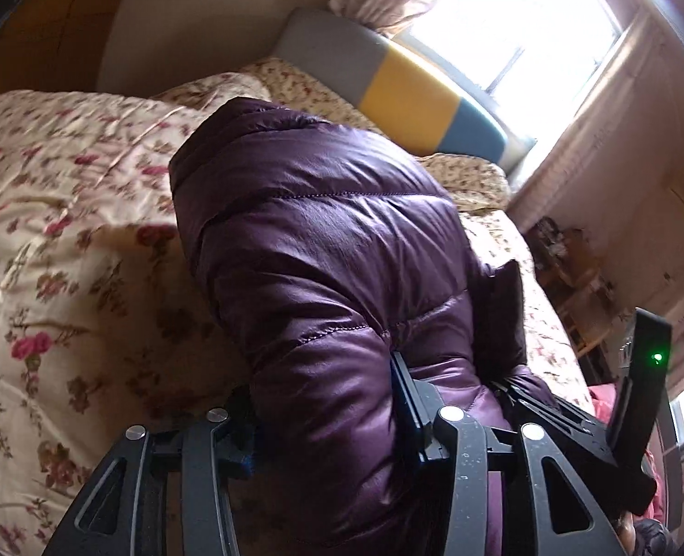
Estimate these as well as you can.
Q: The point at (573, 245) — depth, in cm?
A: Approximately 172.9 centimetres
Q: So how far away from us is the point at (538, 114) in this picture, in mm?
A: Approximately 1219 millimetres
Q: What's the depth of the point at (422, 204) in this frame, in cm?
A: Approximately 14.9 centimetres
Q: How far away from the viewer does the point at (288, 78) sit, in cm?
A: Approximately 78.2 centimetres
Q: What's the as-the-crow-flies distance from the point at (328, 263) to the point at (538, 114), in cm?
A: Approximately 194.1 centimetres
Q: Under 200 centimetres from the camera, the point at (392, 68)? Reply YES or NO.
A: YES
